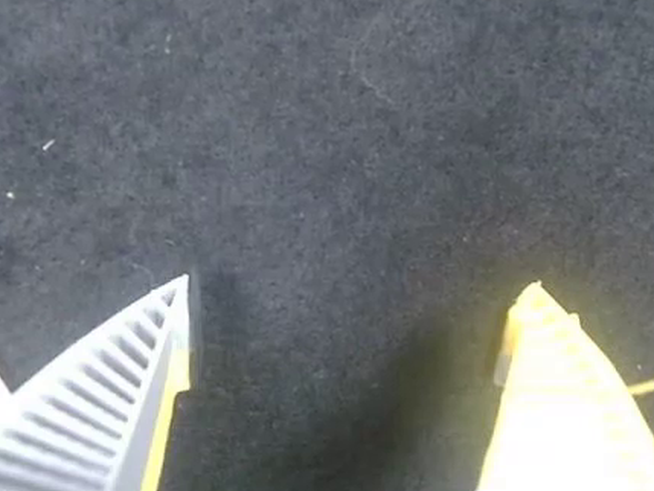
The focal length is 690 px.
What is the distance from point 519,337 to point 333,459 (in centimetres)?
5.8

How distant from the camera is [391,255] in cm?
15.0

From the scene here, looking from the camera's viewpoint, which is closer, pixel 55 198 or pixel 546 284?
pixel 55 198

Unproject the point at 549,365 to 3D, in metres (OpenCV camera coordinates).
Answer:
(0.033, 0.018, 0.107)

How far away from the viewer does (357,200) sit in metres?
0.15

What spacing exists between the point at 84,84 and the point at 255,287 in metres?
0.05

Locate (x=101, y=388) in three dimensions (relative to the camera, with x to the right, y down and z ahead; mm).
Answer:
(-33, 21, 99)

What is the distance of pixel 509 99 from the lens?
0.496 ft

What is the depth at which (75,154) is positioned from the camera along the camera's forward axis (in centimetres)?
13.0

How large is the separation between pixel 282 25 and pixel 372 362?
2.93 inches

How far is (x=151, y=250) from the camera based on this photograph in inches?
5.39

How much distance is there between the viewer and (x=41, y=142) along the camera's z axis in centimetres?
12.8

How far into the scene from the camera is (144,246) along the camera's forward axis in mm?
136

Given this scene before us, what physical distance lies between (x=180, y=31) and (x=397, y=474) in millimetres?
107

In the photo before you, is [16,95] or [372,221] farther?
[372,221]

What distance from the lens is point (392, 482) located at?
16.0cm

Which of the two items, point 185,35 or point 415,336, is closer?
point 185,35

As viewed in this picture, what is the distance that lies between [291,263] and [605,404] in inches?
2.65

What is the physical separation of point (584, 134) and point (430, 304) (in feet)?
0.17

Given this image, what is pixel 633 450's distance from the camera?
0.291 ft

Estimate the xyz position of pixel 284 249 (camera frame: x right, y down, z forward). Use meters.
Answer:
(-0.009, 0.001, 0.144)
